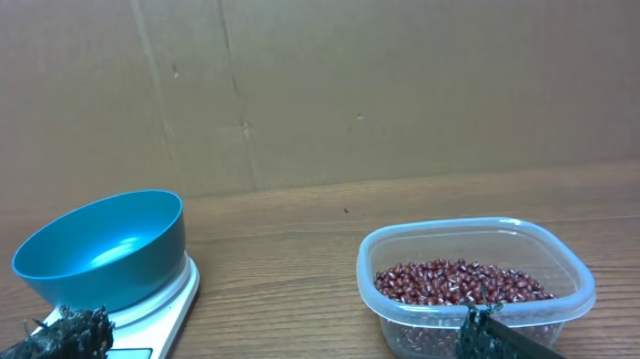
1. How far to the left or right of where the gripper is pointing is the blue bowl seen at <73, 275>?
Left: 0.177 m
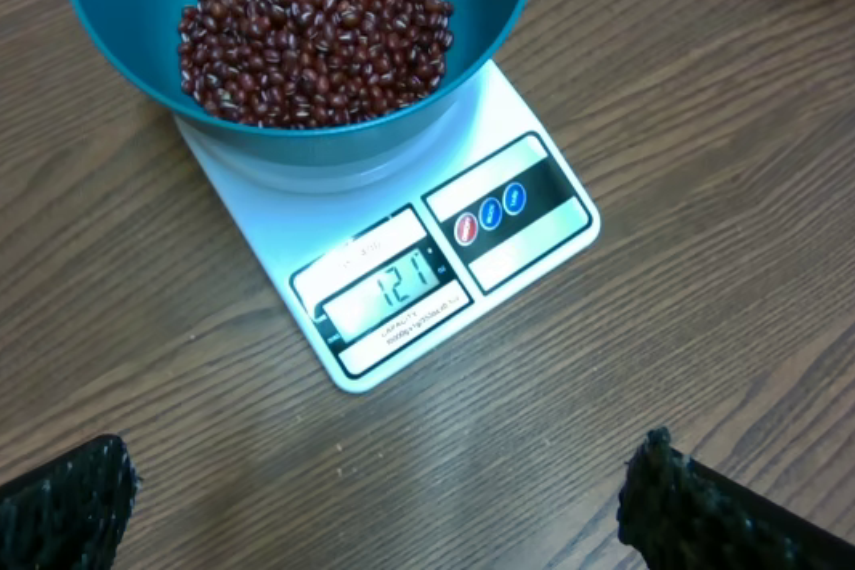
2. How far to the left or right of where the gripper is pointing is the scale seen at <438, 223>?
Right: 0.024 m
